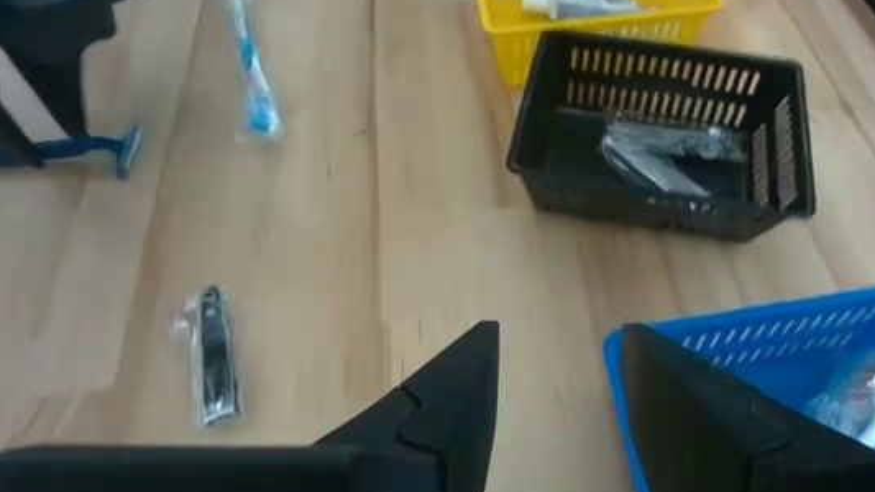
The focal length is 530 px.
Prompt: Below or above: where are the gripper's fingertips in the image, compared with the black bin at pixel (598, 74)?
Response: below

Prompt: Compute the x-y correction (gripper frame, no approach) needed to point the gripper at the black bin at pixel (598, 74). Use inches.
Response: right by 1.6 in; up by 1.7 in

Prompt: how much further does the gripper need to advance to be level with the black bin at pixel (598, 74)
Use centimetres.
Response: about 25.9 cm

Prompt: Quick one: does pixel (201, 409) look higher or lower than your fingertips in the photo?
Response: lower

